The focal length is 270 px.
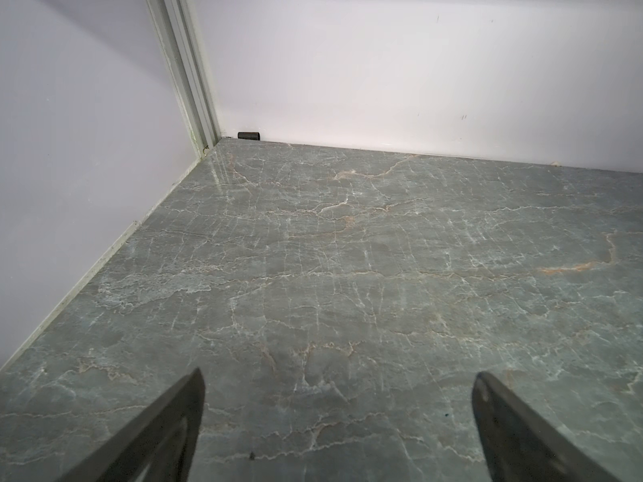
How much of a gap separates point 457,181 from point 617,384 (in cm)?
23.4

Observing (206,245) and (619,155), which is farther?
(619,155)

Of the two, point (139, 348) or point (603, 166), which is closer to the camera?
point (139, 348)

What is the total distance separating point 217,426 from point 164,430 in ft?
0.371

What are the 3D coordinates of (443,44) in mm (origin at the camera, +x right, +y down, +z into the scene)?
(155, -234, 336)

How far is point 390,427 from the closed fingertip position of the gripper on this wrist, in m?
0.101

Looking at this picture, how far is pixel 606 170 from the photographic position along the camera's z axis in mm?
362

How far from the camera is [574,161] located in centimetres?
38.0

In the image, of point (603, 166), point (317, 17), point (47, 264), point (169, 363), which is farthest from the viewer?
point (603, 166)

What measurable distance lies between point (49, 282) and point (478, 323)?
15.13 inches

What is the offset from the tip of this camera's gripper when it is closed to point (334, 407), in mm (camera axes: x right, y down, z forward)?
(6, 50, 81)

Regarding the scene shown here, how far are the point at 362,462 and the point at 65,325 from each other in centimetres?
24.0

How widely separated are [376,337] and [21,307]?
30.5 centimetres

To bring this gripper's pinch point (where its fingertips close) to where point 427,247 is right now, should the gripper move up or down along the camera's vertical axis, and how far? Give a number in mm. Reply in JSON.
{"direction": "up", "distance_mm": 44}

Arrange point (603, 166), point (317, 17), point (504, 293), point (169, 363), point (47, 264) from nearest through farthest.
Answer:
1. point (169, 363)
2. point (504, 293)
3. point (47, 264)
4. point (317, 17)
5. point (603, 166)

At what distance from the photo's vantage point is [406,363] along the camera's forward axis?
19.2 centimetres

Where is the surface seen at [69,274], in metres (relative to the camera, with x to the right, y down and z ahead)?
(-0.251, 0.031, 0.281)

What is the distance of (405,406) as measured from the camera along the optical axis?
0.571ft

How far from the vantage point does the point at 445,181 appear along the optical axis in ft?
1.129

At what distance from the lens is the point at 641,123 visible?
1.112 feet

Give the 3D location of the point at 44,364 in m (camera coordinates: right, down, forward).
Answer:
(-0.196, 0.082, 0.201)

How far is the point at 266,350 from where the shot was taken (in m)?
0.203

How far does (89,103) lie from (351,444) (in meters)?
0.374

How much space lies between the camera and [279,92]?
0.410 m

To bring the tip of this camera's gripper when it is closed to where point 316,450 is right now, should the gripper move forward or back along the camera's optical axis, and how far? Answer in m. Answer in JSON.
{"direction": "forward", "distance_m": 0.066}

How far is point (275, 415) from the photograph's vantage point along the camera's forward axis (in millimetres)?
174
